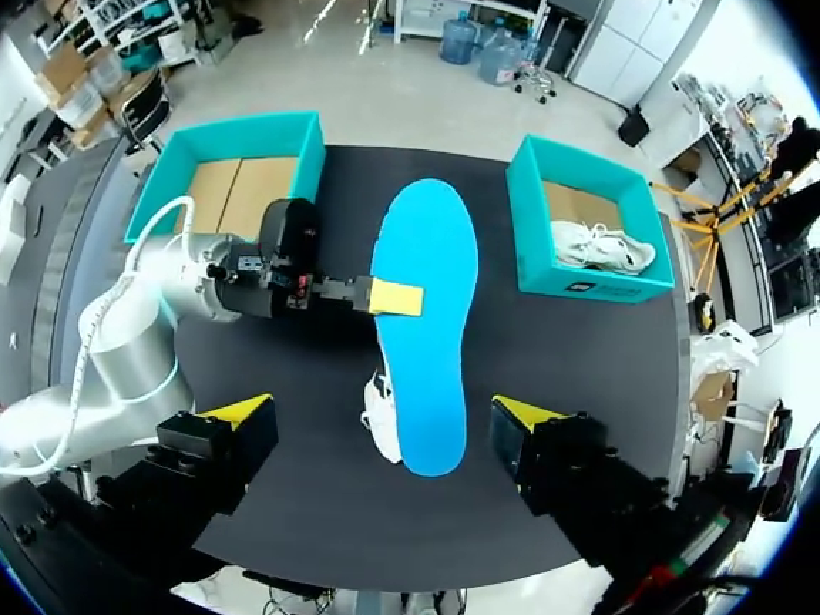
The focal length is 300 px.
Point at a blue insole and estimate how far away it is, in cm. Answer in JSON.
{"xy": [426, 246], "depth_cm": 22.3}
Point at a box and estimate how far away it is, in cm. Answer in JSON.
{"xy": [610, 194], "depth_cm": 60.0}
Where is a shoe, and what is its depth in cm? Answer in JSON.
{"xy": [379, 417], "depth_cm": 43.2}
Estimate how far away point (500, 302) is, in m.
0.55
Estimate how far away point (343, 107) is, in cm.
170.2
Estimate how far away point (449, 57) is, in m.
1.84
